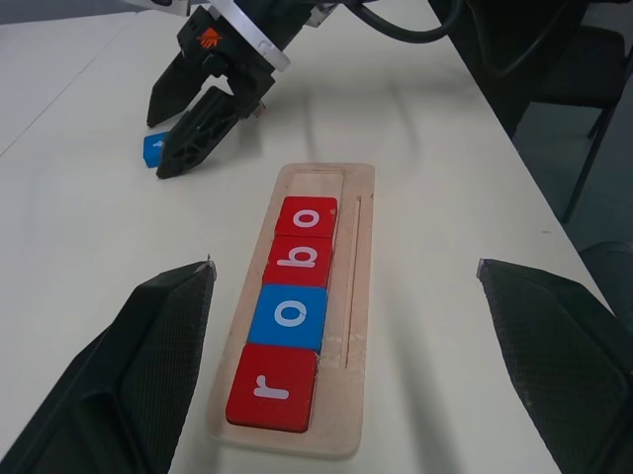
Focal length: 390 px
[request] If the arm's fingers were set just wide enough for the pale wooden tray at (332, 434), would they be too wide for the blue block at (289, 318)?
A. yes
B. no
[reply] A.
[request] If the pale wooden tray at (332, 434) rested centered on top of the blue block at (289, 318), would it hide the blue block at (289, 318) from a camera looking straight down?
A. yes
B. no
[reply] A.
